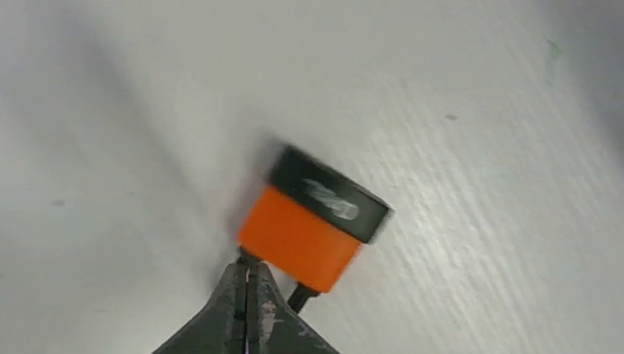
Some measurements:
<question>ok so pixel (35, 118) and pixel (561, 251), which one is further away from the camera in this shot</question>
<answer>Pixel (561, 251).</answer>
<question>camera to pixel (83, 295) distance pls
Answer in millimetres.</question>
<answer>Roughly 200 millimeters.</answer>
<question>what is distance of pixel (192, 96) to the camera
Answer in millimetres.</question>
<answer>Roughly 198 millimeters.</answer>
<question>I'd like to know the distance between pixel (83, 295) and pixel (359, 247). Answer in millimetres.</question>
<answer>Roughly 113 millimeters.</answer>
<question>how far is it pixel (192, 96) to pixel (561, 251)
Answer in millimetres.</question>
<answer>Roughly 161 millimeters.</answer>
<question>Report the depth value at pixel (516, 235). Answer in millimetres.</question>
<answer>Roughly 218 millimeters.</answer>
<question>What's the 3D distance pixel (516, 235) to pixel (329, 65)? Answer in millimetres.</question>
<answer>Roughly 102 millimeters.</answer>
